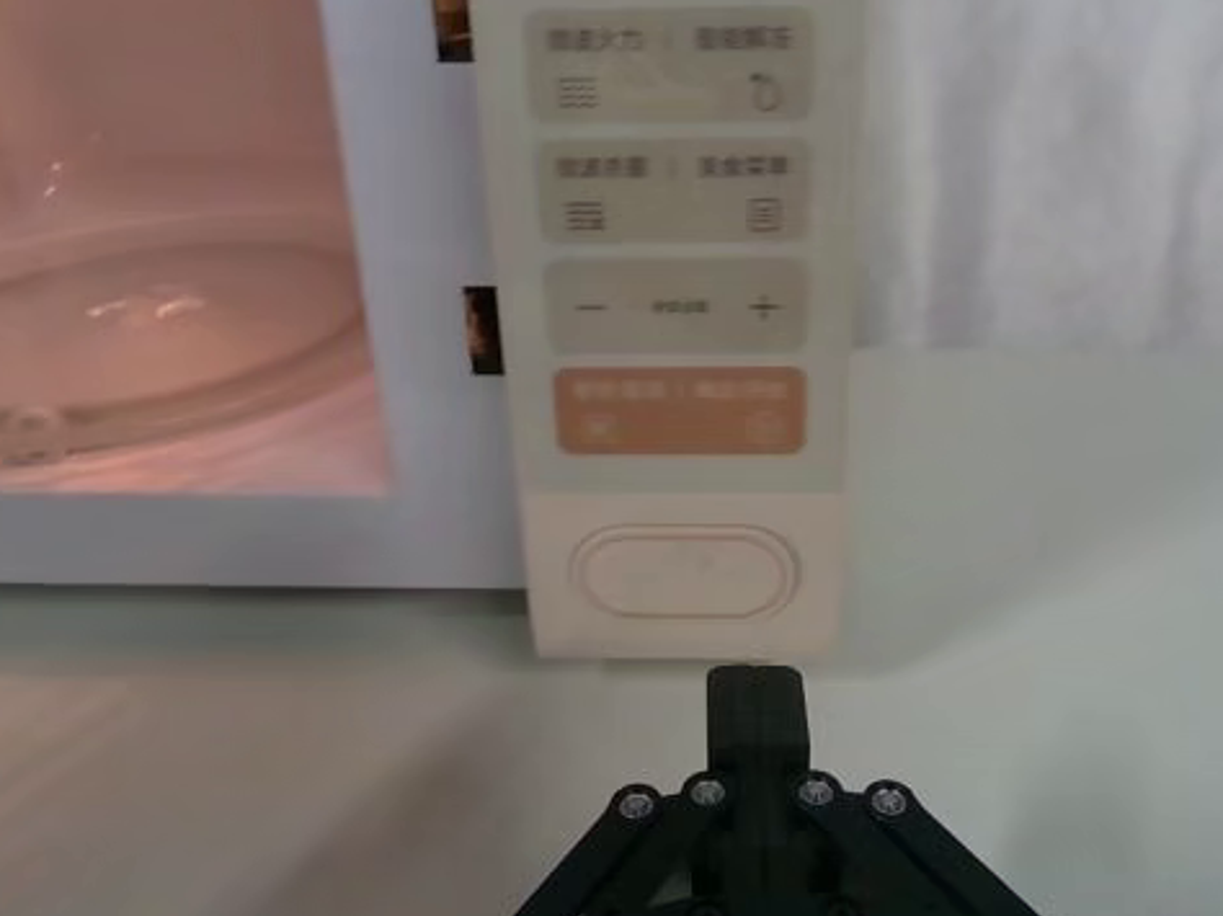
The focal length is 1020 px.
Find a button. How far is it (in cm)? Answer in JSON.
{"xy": [633, 568], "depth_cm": 25.9}
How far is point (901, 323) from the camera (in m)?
0.56
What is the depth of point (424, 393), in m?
0.24
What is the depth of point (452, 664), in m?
0.29
